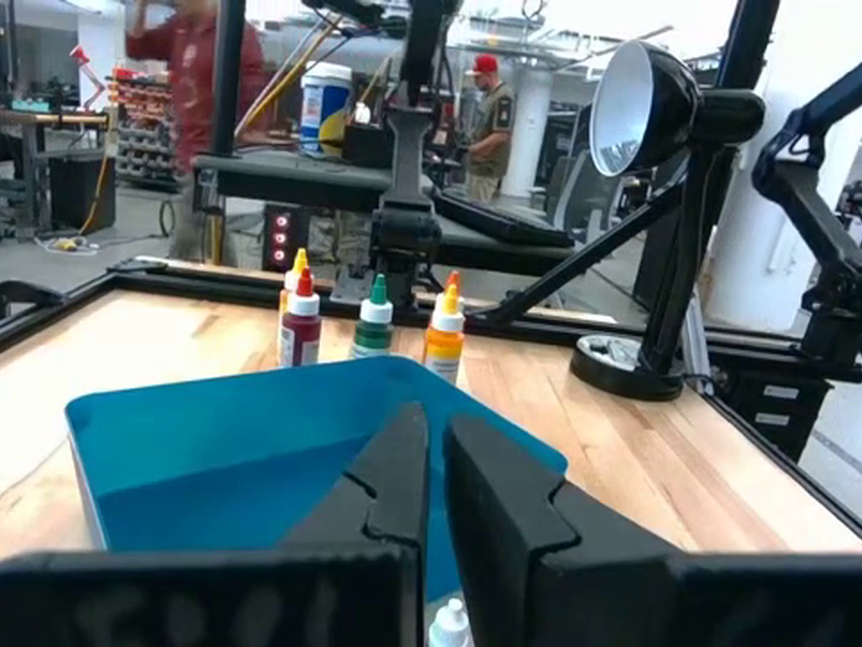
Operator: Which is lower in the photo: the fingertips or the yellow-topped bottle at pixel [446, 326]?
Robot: the fingertips
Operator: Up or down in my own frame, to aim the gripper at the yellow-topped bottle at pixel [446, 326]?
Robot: down
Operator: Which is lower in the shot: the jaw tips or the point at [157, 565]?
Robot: the point at [157, 565]
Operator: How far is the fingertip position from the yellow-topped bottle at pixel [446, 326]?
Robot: 40.1 centimetres
